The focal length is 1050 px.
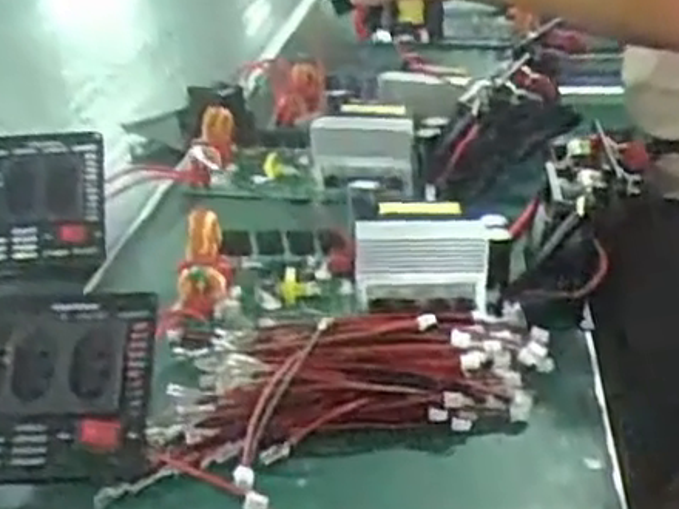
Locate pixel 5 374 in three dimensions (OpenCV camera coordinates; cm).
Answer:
(-14.5, 5.2, 45.9)

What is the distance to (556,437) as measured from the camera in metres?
0.472

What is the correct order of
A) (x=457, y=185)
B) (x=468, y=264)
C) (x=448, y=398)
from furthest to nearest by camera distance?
(x=457, y=185) → (x=468, y=264) → (x=448, y=398)

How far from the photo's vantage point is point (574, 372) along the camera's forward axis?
20.19 inches

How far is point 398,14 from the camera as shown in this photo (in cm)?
110.3

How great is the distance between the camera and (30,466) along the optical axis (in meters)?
0.437

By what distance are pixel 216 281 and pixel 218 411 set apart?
0.380 feet

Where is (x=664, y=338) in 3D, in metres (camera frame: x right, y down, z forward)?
(0.347, 0.090, 1.113)

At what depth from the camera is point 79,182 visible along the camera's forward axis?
0.651 m

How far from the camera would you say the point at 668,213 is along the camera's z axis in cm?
101.6

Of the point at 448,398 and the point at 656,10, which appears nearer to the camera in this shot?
the point at 448,398

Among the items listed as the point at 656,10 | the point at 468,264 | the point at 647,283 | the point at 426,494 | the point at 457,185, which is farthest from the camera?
the point at 647,283

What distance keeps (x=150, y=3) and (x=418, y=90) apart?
5.389ft

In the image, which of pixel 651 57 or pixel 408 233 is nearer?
pixel 408 233

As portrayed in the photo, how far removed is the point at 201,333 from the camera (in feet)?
1.774

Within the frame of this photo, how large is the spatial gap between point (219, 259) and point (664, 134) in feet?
1.979

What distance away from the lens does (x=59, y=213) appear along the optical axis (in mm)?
649

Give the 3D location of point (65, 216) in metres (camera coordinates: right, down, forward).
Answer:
(-0.168, -0.023, 0.650)

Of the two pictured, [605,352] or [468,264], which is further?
[605,352]

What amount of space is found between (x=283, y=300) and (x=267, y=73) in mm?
321

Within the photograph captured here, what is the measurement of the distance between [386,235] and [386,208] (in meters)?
0.036

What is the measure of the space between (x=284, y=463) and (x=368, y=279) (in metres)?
0.135

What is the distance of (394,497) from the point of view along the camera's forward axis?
0.427 meters
